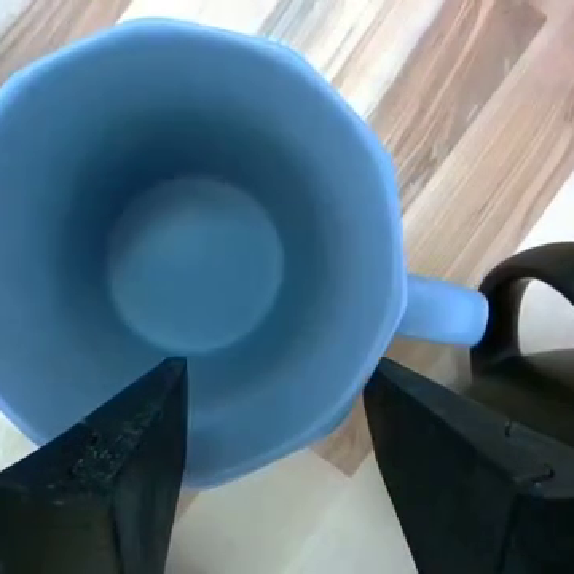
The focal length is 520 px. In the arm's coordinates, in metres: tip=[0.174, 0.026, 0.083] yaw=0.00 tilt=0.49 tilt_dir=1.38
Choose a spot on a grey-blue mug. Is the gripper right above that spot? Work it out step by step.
Grey-blue mug: at (169, 263)
Spot straight below the gripper: (273, 381)
Gap right in the picture ≈ -0.024 m
Gap up in the picture ≈ 0.033 m
Picture right, in the arm's axes = (cos(yaw), sin(yaw)) = (cos(0.00), sin(0.00)) = (1.000, 0.000)
Picture up, in the arm's axes = (-sin(yaw), cos(yaw)) = (0.000, 1.000)
Move = gap right * picture right + gap up * picture up = -0.024 * (1.000, 0.000) + 0.033 * (0.000, 1.000) = (-0.024, 0.033) m
Target = tip + move = (0.174, 0.026) + (-0.024, 0.033) = (0.150, 0.059) m
Distance to move = sqrt((-0.024)^2 + 0.033^2) = 0.041 m
Lined up (within 0.02 m)? 0.041 >= 0.02, so no
